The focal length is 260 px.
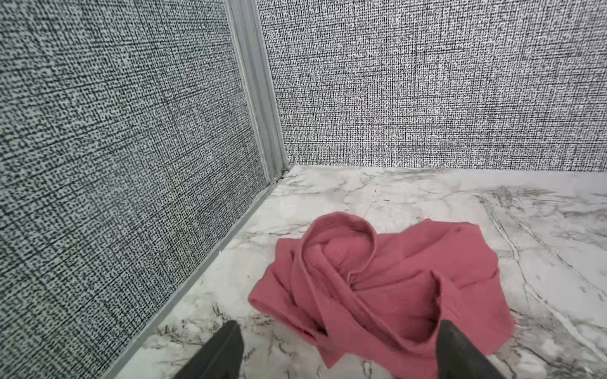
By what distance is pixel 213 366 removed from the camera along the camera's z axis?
0.260ft

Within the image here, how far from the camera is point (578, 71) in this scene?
34.1 centimetres

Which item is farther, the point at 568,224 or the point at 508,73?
the point at 508,73

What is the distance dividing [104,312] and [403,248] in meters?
0.32

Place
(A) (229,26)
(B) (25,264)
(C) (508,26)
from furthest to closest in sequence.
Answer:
(A) (229,26) → (C) (508,26) → (B) (25,264)

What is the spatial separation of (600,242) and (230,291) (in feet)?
1.35

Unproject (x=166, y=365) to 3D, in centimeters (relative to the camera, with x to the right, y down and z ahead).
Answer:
(-11.7, 14.3, 24.4)

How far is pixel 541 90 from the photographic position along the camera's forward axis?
1.208ft

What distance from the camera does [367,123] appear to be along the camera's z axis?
19.50 inches

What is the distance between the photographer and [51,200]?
26.4cm

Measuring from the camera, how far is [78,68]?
0.912ft

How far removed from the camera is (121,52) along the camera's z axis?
0.31m

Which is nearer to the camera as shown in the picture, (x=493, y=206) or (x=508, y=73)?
(x=493, y=206)

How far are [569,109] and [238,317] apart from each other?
0.55m

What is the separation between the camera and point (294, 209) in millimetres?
408

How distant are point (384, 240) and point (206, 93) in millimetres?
341

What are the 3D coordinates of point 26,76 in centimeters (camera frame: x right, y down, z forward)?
(-22.8, -8.8, 24.7)

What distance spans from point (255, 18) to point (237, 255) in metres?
0.38

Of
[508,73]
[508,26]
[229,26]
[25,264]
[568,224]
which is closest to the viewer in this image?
[25,264]

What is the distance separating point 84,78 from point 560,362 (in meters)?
0.48

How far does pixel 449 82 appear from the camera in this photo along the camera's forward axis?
1.354ft

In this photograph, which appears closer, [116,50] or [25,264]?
[25,264]

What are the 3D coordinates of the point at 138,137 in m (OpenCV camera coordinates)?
(-0.191, -0.057, 0.333)
